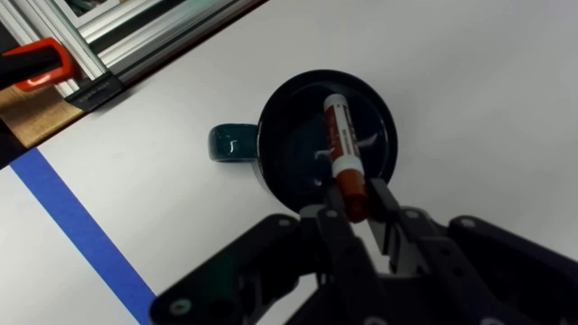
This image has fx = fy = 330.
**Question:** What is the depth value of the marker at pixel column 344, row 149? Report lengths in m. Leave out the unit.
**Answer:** 0.19

